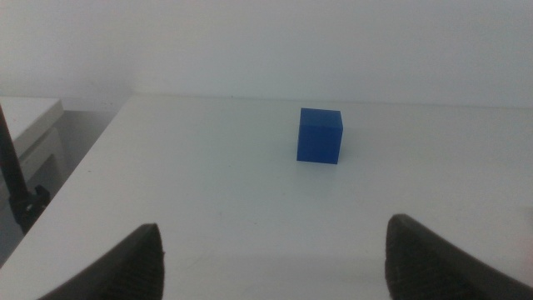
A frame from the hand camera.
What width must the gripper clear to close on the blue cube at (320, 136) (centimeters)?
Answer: It's about 5.2 centimeters across.
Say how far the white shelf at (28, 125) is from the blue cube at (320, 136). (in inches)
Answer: Around 16.3 inches, point to point.
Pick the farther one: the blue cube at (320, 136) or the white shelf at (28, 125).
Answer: The white shelf is farther.
